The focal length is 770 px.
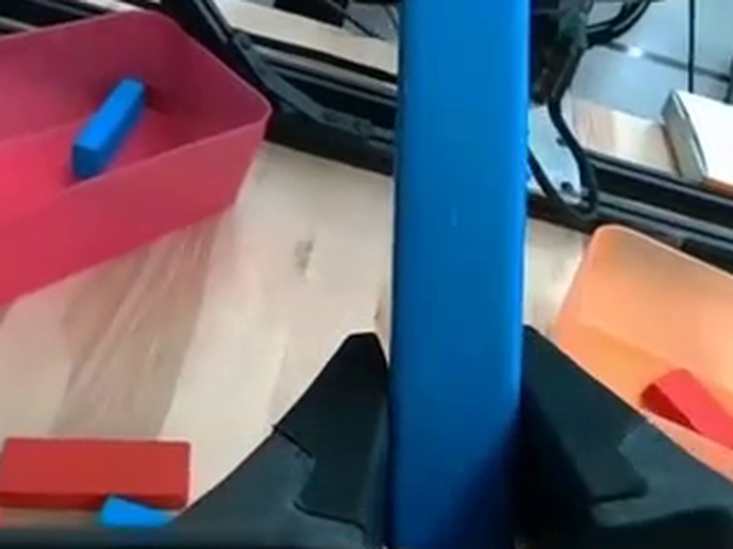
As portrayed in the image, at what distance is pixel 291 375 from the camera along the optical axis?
1.261ft

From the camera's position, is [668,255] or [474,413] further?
[668,255]

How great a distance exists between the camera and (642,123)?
64.4 cm

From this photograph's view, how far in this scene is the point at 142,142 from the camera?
461mm

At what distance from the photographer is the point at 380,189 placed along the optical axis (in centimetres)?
50.5

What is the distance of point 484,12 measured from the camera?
85mm

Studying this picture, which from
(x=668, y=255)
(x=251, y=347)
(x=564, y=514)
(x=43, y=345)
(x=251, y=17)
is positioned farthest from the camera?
(x=251, y=17)

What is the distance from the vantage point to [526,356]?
94 millimetres

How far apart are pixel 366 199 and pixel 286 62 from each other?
0.136 metres

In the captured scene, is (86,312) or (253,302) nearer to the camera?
(86,312)

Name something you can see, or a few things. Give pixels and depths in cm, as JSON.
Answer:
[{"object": "red tray", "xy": [53, 144], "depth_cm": 45.2}]

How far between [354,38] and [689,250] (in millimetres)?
307

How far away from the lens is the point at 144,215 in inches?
15.61

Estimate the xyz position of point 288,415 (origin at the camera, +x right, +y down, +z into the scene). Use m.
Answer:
(-0.008, 0.014, 0.079)

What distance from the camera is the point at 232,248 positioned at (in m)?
0.434

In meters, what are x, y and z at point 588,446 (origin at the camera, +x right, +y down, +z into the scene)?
(0.021, 0.016, 0.073)

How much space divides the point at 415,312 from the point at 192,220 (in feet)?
1.203

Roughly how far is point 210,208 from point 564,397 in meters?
0.376
